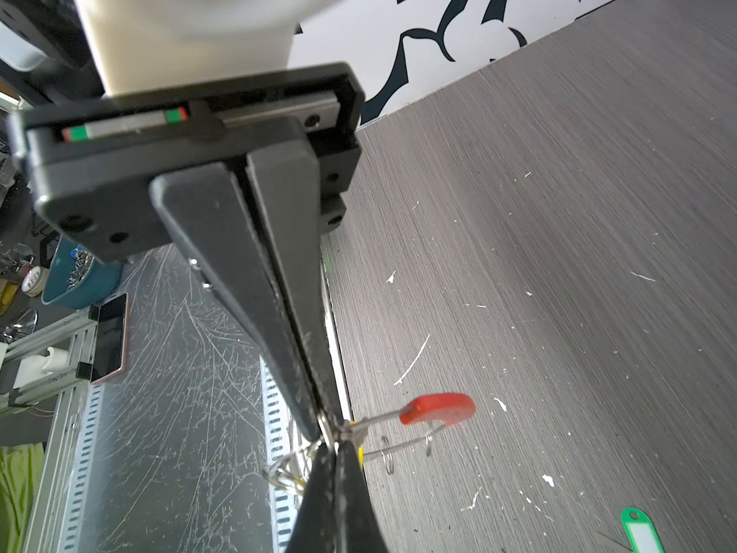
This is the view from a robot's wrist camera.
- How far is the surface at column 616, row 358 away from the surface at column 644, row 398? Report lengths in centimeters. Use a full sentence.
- The vector from the surface at column 616, row 358 to the surface at column 644, row 398 has a length of 4.0 cm.
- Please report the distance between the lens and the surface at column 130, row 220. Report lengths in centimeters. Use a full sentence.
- The surface at column 130, row 220 lies at roughly 8.5 cm from the camera.
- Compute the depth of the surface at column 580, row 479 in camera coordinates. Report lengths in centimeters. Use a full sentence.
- The surface at column 580, row 479 appears at a camera distance of 33.2 cm.
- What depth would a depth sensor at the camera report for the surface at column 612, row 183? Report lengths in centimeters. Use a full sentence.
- In camera coordinates, the surface at column 612, row 183 has a depth of 45.1 cm.
